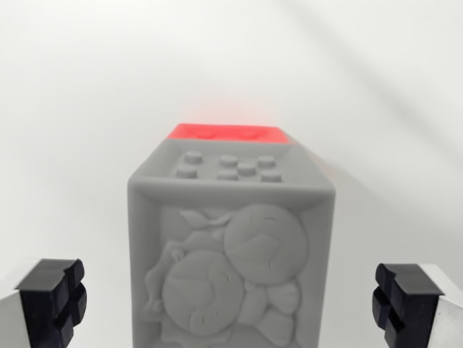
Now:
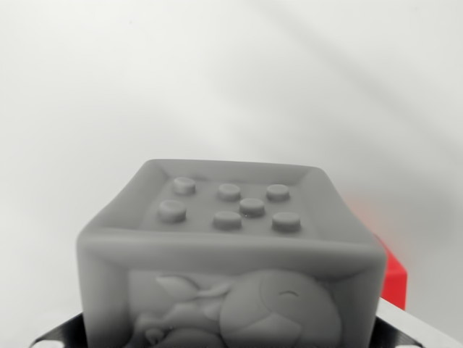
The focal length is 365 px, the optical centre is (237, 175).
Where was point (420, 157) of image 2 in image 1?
[343, 14]
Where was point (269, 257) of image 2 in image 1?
moved
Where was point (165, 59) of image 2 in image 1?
out of view
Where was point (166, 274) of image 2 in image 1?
moved
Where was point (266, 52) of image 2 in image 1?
out of view
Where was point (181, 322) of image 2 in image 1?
moved
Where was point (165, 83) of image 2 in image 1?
out of view
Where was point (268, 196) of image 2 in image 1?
moved
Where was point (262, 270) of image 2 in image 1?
moved
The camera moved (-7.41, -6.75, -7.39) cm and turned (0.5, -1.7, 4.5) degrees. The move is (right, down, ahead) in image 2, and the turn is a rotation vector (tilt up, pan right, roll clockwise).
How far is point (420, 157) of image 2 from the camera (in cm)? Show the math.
In image 1: (343, 14)
Lens distortion: small
Without the rotation = (343, 14) rotated by (-0.5, 1.7, -4.5) degrees = (341, 8)
Parallax in y = 8 - 157 = -149 px
Pixels from centre = 8 - 175 = -167 px
Depth = (focal length * move down - pixels from centre * move ahead) / parallax = (365 * (-6.75) - (-167) * (-7.39)) / (-149) = (-2463.75 - 1234.13) / (-149) = -3697.88 / (-149) = 24.8 cm
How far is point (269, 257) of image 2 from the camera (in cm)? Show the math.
In image 1: it moved, so can't triangulate
Estimated depth ≈ 6.8 cm
